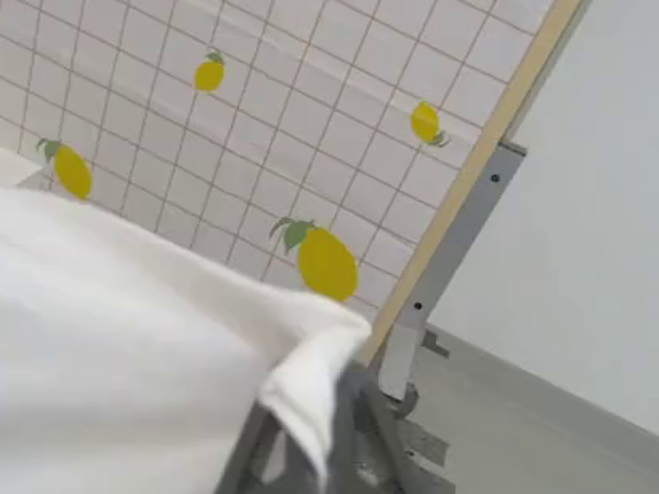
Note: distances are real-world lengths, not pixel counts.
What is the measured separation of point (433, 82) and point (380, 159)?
3.96 inches

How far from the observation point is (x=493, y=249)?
3.551 feet

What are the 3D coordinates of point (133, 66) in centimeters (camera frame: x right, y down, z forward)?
(-21.8, -20.1, 89.1)

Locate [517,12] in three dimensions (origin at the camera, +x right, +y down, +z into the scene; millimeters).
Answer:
(175, -219, 768)

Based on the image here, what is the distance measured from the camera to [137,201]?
0.973 meters

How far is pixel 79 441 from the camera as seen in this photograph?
122 mm

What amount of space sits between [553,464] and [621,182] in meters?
0.427

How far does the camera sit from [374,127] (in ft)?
2.798

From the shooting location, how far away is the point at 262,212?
93.4 centimetres

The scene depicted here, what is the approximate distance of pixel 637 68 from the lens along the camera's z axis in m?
0.930

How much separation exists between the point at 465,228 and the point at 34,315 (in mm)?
942

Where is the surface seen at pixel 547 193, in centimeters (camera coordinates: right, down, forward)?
(27.7, -6.6, 102.8)

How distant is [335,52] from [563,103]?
0.307 meters

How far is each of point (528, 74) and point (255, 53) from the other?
278mm

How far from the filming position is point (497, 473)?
1098mm

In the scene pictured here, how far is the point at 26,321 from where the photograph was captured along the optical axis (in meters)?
0.121

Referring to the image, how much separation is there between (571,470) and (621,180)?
1.443 ft

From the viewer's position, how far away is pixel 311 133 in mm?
874
